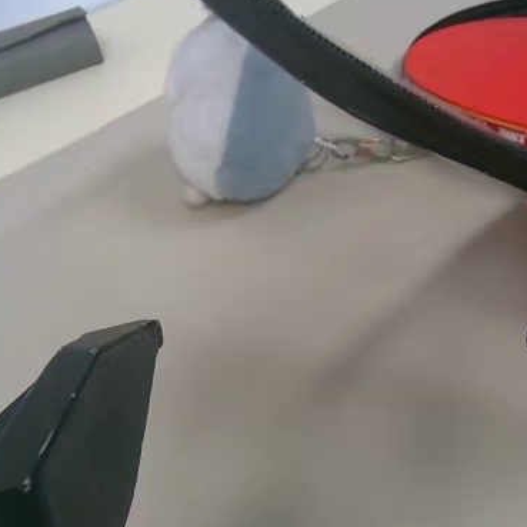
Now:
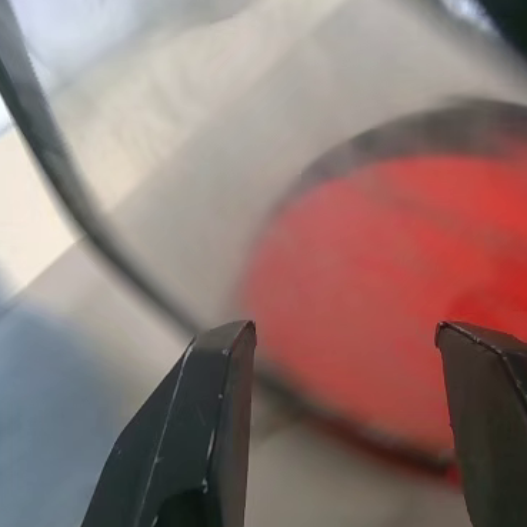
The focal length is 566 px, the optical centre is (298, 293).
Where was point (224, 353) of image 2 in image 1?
on the gripper
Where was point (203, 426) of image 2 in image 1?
on the gripper
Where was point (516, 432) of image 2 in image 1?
on the gripper
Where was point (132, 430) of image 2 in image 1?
on the gripper
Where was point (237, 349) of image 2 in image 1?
on the gripper
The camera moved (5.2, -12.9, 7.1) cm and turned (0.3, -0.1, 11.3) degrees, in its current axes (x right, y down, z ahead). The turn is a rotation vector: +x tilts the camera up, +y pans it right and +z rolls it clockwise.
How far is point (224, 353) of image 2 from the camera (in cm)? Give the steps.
Same point in image 1: it moves with the camera, so can't triangulate
Estimated depth: about 8.0 cm
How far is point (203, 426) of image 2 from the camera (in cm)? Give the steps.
Same point in image 1: it moves with the camera, so can't triangulate
Estimated depth: about 6.8 cm
